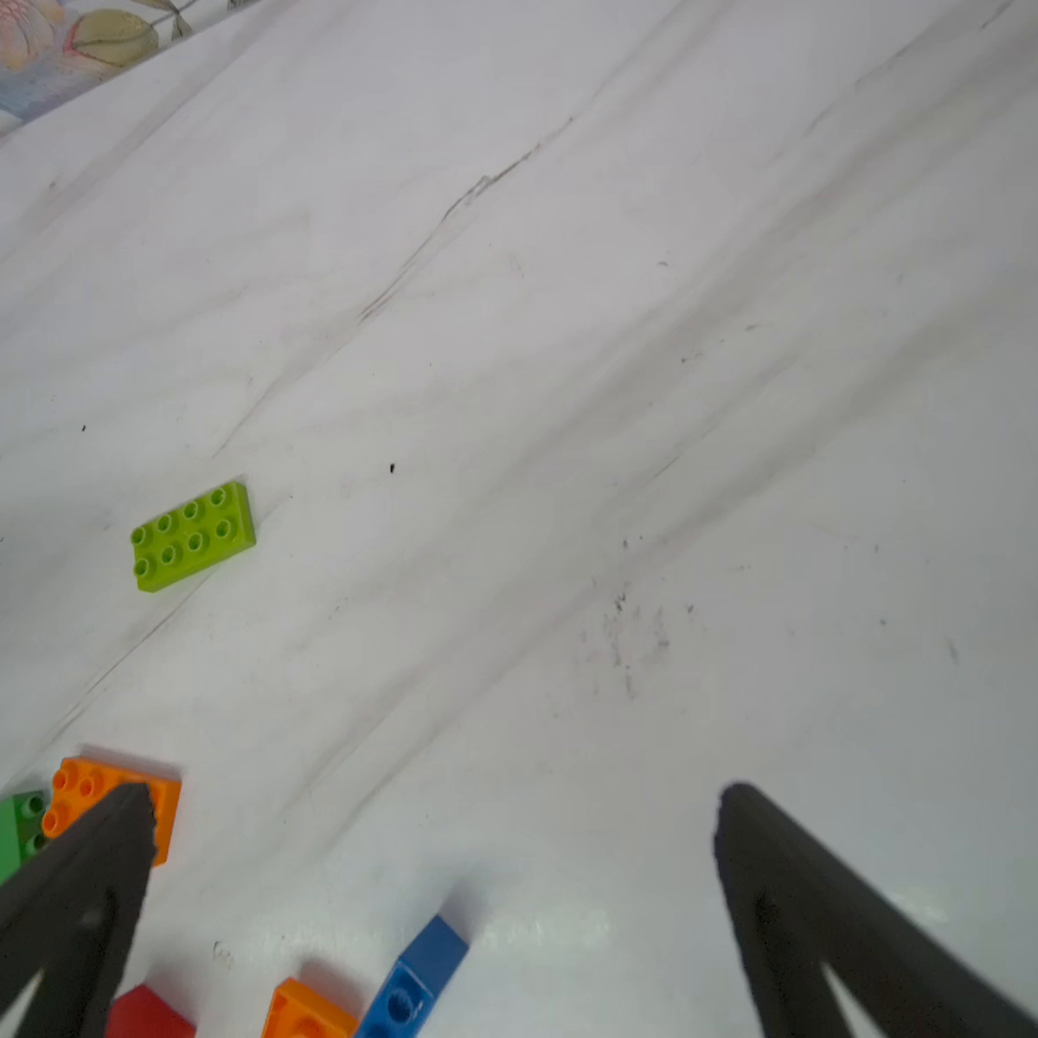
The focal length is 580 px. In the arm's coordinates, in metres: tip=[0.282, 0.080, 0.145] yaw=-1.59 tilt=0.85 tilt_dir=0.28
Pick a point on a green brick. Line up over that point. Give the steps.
Green brick: pixel (201, 531)
Spot straight below the gripper: (552, 766)
Error right in the picture ≈ -0.164 m
Error up in the picture ≈ 0.095 m
Picture right, in the arm's axes = (cos(yaw), sin(yaw)) = (cos(-1.59), sin(-1.59)) = (-0.019, -1.000)
Picture up, in the arm's axes = (-sin(yaw), cos(yaw)) = (1.000, -0.019)
Move = error right · picture right + error up · picture up = -0.164 · (-0.019, -1.000) + 0.095 · (1.000, -0.019) = (0.098, 0.162) m
Target = tip + move = (0.282, 0.080) + (0.098, 0.162) = (0.380, 0.242) m
Length of the move = √(0.098² + 0.162²) = 0.189 m
Already lined up (within 0.02 m)? 0.189 ≥ 0.02, so no
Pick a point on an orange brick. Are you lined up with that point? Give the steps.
Orange brick: pixel (86, 780)
Spot straight below the gripper: (552, 766)
Error right in the picture ≈ -0.208 m
Error up in the picture ≈ -0.011 m
Picture right, in the arm's axes = (cos(yaw), sin(yaw)) = (cos(-1.59), sin(-1.59)) = (-0.019, -1.000)
Picture up, in the arm's axes = (-sin(yaw), cos(yaw)) = (1.000, -0.019)
Move = error right · picture right + error up · picture up = -0.208 · (-0.019, -1.000) + (-0.011) · (1.000, -0.019) = (-0.007, 0.208) m
Target = tip + move = (0.282, 0.080) + (-0.007, 0.208) = (0.275, 0.288) m
Length of the move = √((-0.007)² + 0.208²) = 0.208 m
Lined up (within 0.02 m)? 0.208 ≥ 0.02, so no
